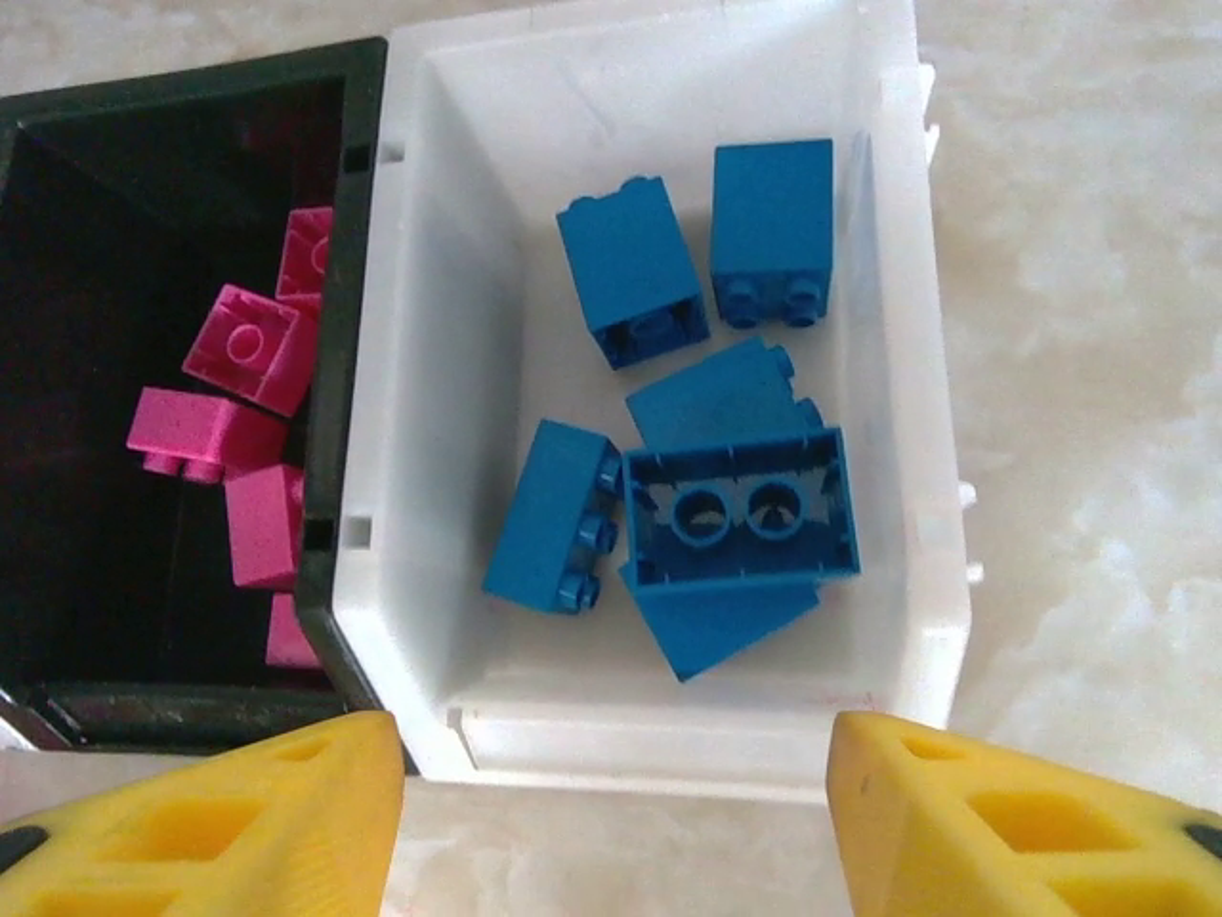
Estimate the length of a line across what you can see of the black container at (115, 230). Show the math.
Physical size ≈ 18.3 cm
Opposite edges: (193, 69), (193, 751)
Size in the image = 751 - 69 = 682 px
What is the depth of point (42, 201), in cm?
20.9
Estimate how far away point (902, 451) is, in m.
0.14
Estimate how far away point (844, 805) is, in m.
0.09
